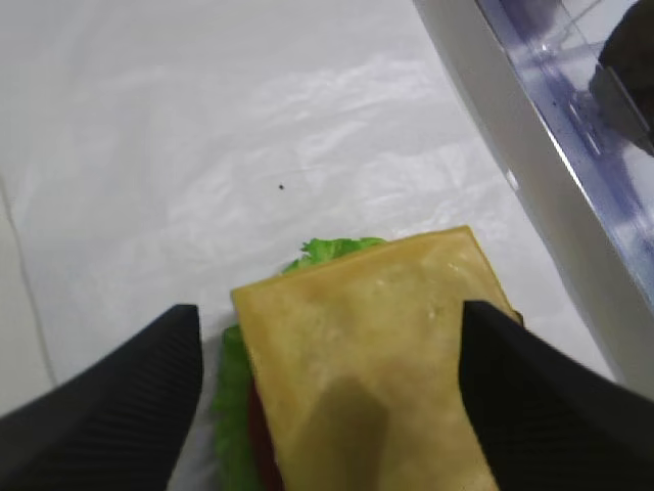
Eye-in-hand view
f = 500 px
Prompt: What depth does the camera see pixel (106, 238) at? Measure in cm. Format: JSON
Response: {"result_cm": 18.2}

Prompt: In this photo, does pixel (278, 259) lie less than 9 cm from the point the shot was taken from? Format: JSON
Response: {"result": false}

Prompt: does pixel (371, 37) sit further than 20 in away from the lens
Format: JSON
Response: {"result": false}

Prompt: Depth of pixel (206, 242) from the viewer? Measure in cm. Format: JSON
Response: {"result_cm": 19.2}

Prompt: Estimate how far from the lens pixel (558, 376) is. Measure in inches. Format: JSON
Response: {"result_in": 3.2}

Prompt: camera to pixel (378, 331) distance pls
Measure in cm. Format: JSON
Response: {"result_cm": 15.2}

